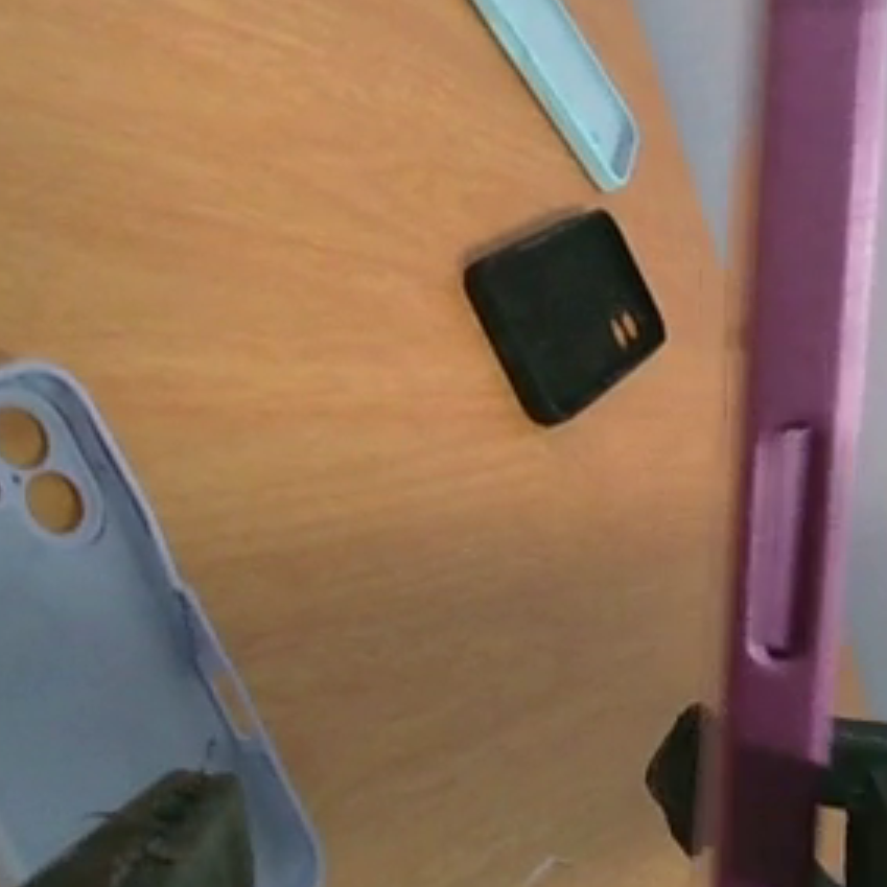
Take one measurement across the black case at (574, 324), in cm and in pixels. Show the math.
Actual size ≈ 7.8 cm
Endpoints: (530, 235), (607, 389)
Apparent size = √((607 − 530)² + (389 − 235)²) = 172 px
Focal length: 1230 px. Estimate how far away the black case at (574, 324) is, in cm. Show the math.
Distance from the camera = focal length × actual size / apparent size = 1230 × 7.8 / 172 = 55.8 cm
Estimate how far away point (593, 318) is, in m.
0.572
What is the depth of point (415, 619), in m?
0.392
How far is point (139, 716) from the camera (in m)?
0.289
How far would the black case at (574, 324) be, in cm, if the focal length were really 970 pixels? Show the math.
Distance from the camera = focal length × actual size / apparent size = 970 × 7.8 / 172 = 44.0 cm
